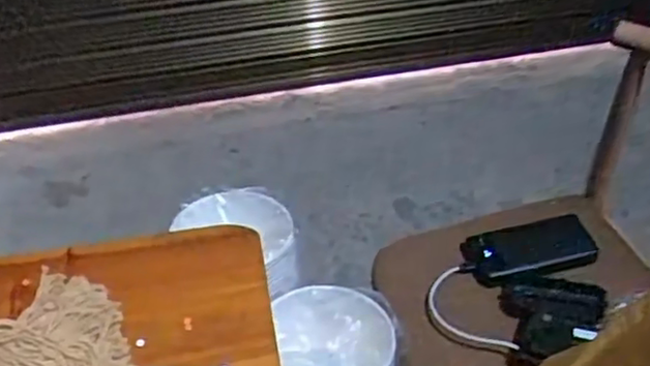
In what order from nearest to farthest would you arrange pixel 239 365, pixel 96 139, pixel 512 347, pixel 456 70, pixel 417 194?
pixel 239 365, pixel 512 347, pixel 417 194, pixel 96 139, pixel 456 70

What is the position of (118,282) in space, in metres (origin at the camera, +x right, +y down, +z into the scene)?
(-0.148, 0.072, 0.491)

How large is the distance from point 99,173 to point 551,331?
1014 millimetres

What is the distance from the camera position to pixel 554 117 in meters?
1.675

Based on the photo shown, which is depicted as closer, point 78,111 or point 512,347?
point 512,347

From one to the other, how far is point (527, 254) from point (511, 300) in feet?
0.239

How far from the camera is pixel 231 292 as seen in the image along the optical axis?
0.488 metres

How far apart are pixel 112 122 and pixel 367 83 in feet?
2.215

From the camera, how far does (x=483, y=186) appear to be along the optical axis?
1568 millimetres

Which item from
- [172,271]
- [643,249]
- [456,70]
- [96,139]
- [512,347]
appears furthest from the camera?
[456,70]

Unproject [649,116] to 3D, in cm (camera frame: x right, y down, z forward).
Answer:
(41.4, -8.5, 87.1)

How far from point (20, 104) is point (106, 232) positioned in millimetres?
443

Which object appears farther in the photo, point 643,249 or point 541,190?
point 541,190

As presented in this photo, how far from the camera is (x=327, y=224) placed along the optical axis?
4.755 feet

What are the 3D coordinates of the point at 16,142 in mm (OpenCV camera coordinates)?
(-766, -101, 1695)

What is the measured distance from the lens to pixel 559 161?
159.8 cm

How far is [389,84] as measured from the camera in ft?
5.953

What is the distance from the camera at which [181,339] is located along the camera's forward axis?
18.34 inches

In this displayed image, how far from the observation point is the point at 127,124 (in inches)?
69.44

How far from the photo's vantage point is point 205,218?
935 mm

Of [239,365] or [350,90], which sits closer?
[239,365]

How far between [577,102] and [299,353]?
1201 mm

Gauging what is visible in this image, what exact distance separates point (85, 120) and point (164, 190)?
0.421 metres
